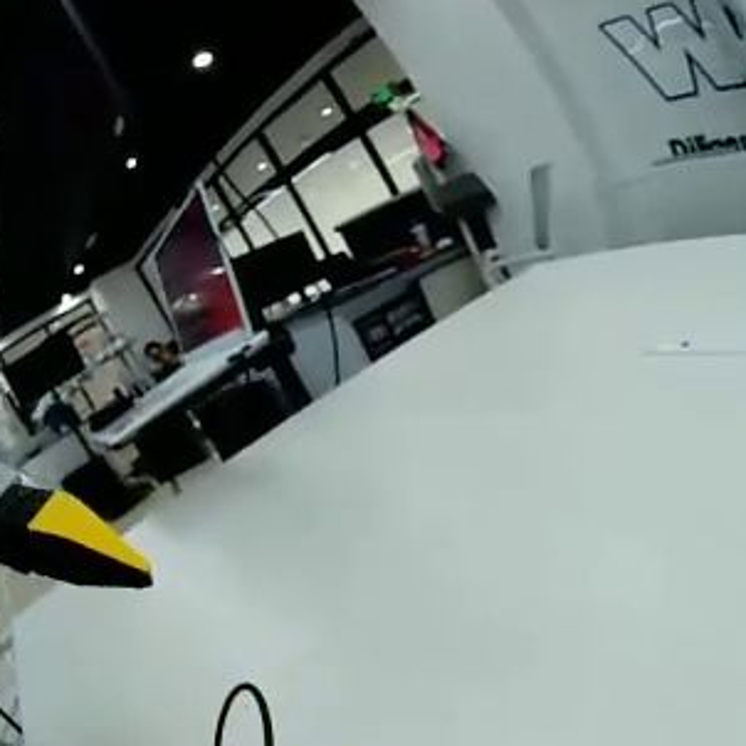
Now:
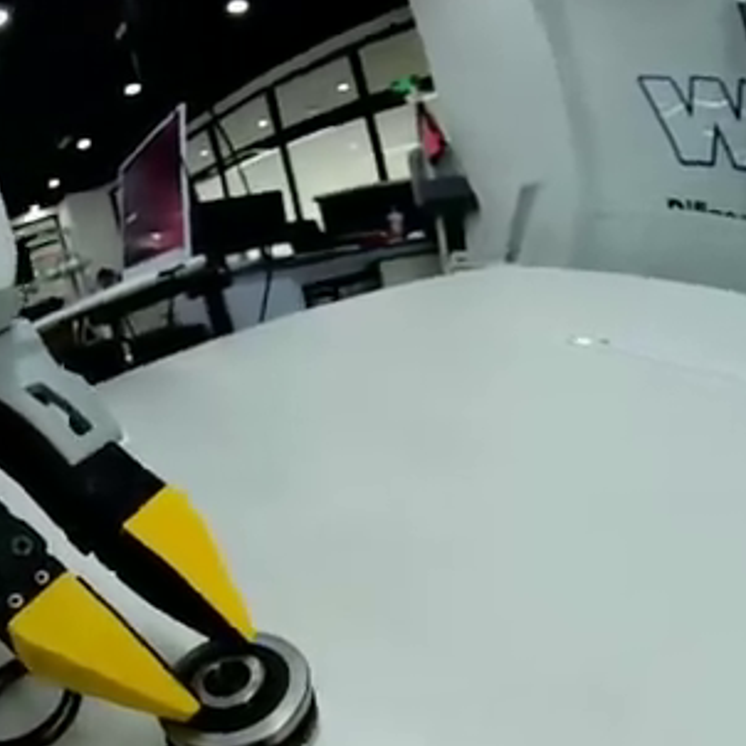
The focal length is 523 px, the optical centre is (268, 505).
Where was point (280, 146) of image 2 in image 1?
[286, 184]
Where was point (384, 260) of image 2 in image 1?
[422, 277]
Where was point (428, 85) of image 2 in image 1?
[408, 88]
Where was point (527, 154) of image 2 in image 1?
[524, 135]
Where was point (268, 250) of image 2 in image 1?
[307, 292]
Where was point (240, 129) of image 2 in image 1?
[244, 176]
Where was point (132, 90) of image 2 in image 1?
[131, 164]
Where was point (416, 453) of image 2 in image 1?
[545, 527]
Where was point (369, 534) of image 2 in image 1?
[528, 633]
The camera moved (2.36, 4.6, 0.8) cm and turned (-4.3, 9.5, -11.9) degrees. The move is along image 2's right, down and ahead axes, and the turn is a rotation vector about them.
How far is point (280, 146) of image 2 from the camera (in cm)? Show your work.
In image 1: (286, 184)
Lens distortion: too large to triangulate
Depth by eye: about 337.4 cm
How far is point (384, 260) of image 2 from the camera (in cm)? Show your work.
In image 1: (422, 277)
Lens distortion: too large to triangulate
Depth by eye: about 201.0 cm
